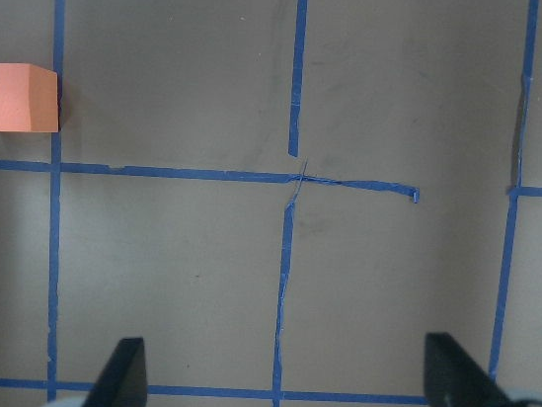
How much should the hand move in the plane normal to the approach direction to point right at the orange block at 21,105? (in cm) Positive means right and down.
-21.8, -10.0
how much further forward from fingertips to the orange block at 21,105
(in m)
0.260
